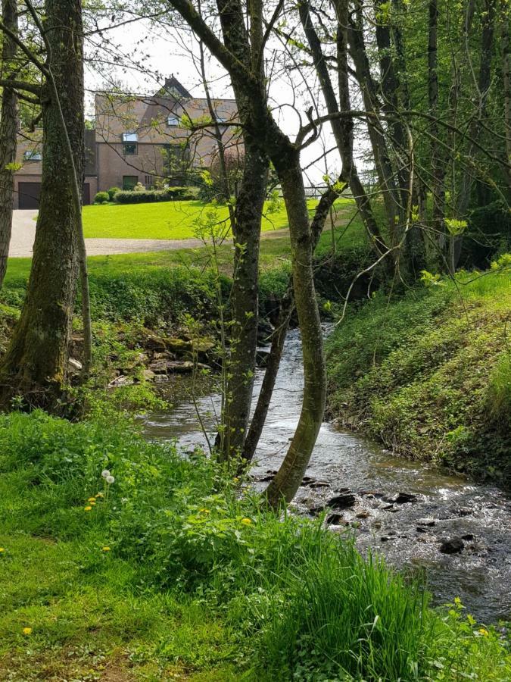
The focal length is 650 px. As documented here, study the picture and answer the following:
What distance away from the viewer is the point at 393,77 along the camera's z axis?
16.6m

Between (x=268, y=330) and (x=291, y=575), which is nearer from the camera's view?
(x=291, y=575)

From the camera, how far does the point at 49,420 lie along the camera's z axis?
718 centimetres

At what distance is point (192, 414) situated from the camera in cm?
1248

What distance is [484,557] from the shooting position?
20.5ft

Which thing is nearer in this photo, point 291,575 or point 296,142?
point 291,575

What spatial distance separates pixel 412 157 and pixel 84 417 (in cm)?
593

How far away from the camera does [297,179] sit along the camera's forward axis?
5012 millimetres

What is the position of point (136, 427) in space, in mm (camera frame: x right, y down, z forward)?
(-1390, 1014, 7625)

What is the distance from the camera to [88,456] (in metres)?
5.78

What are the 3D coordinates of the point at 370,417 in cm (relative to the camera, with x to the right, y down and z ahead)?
(202, 135, 1142)

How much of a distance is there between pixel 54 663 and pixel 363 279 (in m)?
19.1

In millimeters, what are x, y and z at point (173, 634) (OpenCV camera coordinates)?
(-448, 1607, 3572)

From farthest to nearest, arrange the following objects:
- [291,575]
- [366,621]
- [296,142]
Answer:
[296,142] → [291,575] → [366,621]

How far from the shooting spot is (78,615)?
3.74 metres

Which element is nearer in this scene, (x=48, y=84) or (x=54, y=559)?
(x=54, y=559)

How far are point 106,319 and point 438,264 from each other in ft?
27.5

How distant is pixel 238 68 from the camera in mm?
4629

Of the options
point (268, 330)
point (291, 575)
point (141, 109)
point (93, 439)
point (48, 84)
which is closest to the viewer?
point (291, 575)

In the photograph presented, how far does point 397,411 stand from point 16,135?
807cm

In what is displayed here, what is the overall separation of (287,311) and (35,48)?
268 inches

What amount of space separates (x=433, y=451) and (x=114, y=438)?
201 inches

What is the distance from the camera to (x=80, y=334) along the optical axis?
15.0 metres
